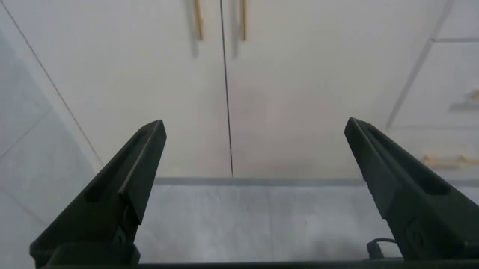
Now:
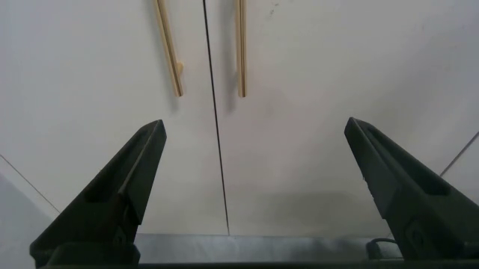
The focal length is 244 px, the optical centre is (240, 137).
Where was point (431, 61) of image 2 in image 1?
[366, 13]
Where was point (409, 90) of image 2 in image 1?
[356, 35]
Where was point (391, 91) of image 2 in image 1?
[344, 35]
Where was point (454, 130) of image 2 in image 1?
[392, 67]
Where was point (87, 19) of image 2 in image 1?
out of view
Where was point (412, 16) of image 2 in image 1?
out of view
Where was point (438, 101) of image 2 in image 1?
[377, 44]
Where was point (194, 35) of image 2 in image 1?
out of view
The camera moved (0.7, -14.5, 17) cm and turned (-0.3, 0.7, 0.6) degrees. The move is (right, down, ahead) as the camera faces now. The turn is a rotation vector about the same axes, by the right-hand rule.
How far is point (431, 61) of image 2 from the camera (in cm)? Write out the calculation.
In image 1: (366, 13)
Lens distortion: small
With the camera's turn undone = (366, 13) rotated by (0.3, -0.7, -0.6) degrees = (361, 11)
Parallax in x = 361 - 431 = -70 px
Pixels from centre = 361 - 240 = 121 px
Depth = (focal length × move right - pixels from centre × move ahead) / parallax = (244 × 0.7 - 121 × 17) / (-70) = (170.8 - 2057) / (-70) = -1886.2 / (-70) = 26.9 cm
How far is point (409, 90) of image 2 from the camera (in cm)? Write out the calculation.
In image 1: (356, 35)
Lens distortion: small
With the camera's turn undone = (356, 35) rotated by (0.3, -0.7, -0.6) degrees = (352, 33)
Parallax in x = 352 - 409 = -57 px
Pixels from centre = 352 - 240 = 112 px
Depth = (focal length × move right - pixels from centre × move ahead) / parallax = (244 × 0.7 - 112 × 17) / (-57) = (170.8 - 1904) / (-57) = -1733.2 / (-57) = 30.4 cm
